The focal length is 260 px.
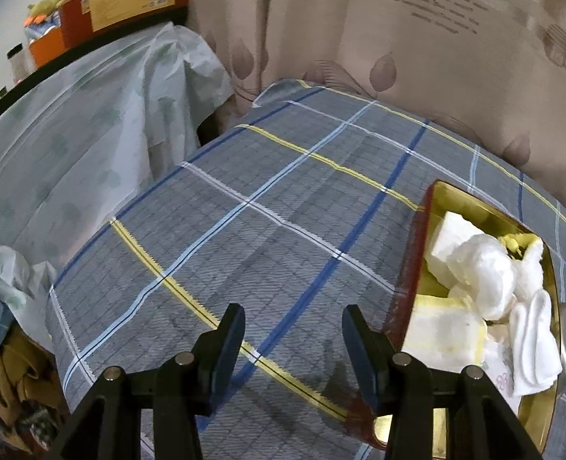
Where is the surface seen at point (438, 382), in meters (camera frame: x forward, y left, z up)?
(0.062, -0.052, -0.051)

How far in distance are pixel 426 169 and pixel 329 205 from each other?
161mm

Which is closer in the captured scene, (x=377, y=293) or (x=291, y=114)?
(x=377, y=293)

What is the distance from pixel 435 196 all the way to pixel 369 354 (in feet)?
0.664

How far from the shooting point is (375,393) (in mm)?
64

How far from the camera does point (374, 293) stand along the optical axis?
19.1cm

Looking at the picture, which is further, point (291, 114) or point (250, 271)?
point (291, 114)

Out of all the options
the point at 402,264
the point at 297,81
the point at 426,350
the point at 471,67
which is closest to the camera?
the point at 426,350

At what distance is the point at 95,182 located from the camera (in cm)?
51.0

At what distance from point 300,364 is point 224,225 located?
0.454 ft

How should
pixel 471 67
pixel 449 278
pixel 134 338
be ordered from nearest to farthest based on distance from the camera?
pixel 134 338
pixel 449 278
pixel 471 67

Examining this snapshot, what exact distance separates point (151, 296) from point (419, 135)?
1.377ft

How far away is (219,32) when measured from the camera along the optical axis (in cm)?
48.9

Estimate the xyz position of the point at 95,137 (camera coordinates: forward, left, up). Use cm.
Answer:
(46.7, 45.8, 23.1)

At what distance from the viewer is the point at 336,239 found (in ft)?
0.734

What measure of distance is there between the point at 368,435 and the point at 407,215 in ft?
0.696

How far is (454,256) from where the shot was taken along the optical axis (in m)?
0.166

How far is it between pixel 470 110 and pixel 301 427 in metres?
0.491

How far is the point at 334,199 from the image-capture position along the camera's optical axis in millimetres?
254

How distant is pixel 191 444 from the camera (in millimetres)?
41

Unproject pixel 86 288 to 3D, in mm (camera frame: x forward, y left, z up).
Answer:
(182, 187, -53)

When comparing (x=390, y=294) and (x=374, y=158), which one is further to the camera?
(x=374, y=158)

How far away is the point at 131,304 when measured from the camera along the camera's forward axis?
17.7 centimetres
